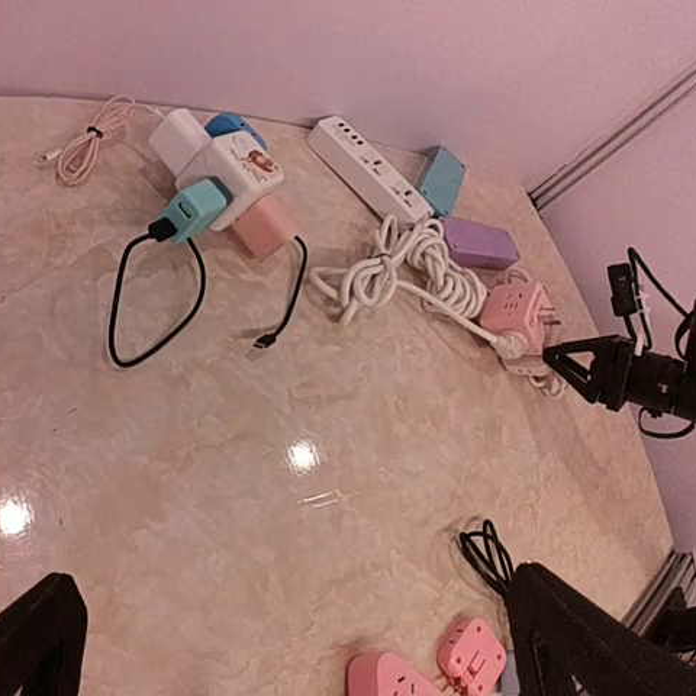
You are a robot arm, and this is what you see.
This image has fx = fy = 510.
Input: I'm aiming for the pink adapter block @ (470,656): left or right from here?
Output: Right
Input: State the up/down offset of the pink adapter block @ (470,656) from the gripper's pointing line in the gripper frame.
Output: 298 mm down
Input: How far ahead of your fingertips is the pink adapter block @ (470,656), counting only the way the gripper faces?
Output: 143 mm
